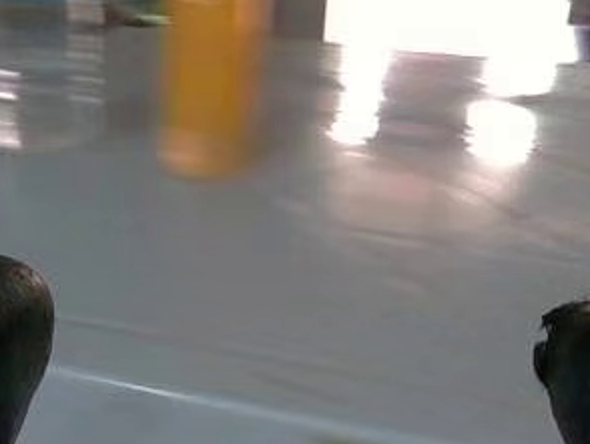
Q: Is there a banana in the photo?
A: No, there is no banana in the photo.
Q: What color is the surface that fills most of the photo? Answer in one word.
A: Gray
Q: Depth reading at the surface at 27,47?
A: 42.3cm
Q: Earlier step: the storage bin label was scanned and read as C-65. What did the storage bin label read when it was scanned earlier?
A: The storage bin label read C-65.
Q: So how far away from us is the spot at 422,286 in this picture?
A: 32.0cm
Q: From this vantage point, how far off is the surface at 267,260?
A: 33.2cm
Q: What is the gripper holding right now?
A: The gripper isn't holding anything.
